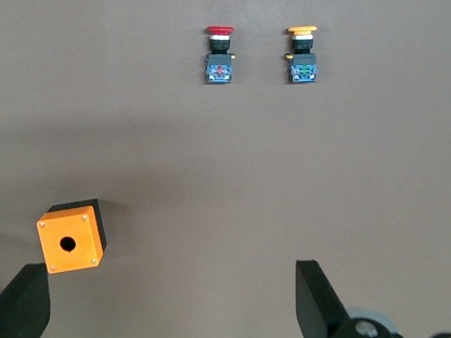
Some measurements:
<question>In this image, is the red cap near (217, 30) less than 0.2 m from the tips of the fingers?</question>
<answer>Nope.</answer>
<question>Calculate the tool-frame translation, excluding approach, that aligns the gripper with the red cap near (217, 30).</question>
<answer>0.039 m right, 0.128 m up.</answer>
